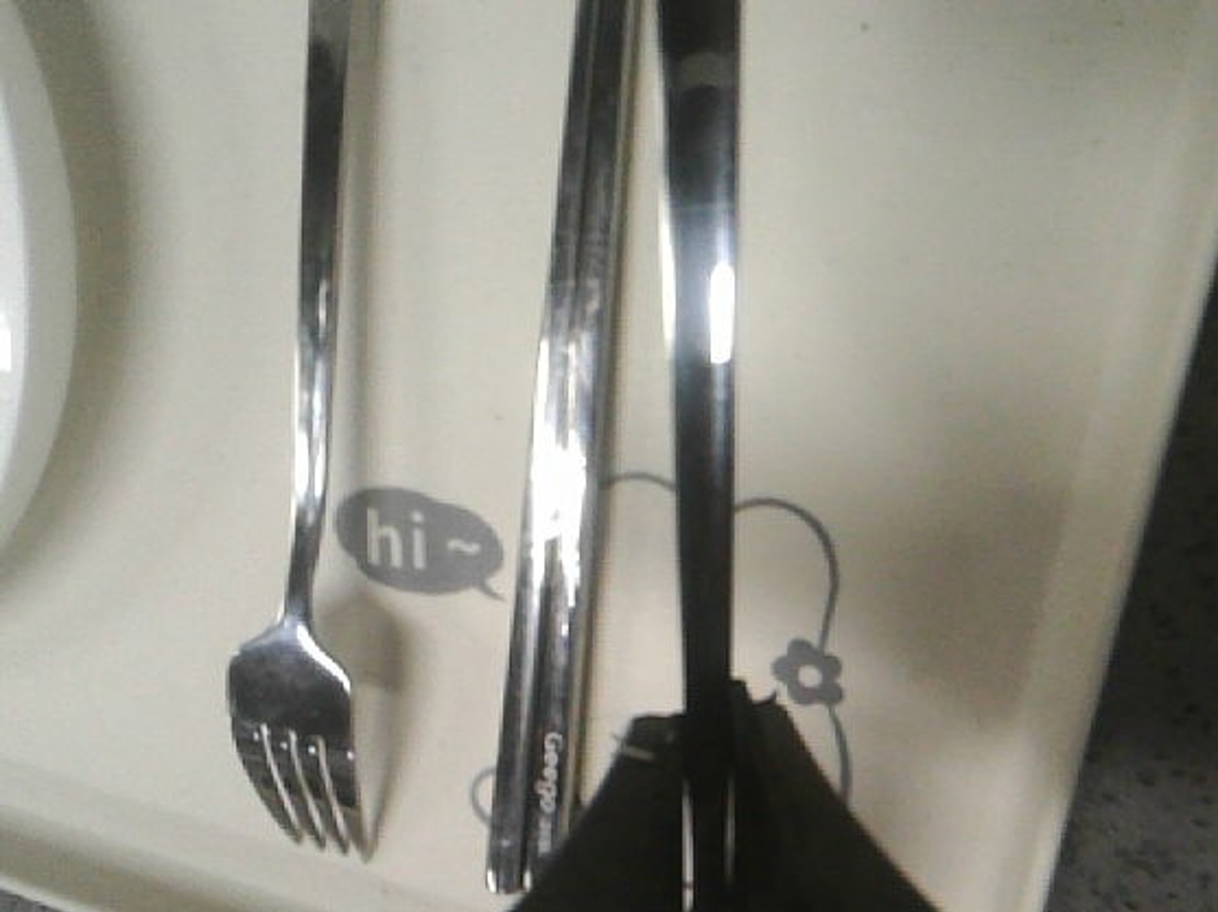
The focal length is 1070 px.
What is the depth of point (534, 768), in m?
0.19
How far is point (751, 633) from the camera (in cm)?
17.9
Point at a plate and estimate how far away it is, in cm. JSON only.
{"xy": [989, 186], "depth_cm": 15.7}
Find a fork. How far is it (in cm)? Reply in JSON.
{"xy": [289, 694], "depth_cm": 18.7}
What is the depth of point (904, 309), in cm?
16.3
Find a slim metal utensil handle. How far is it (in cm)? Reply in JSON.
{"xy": [541, 727], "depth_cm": 18.9}
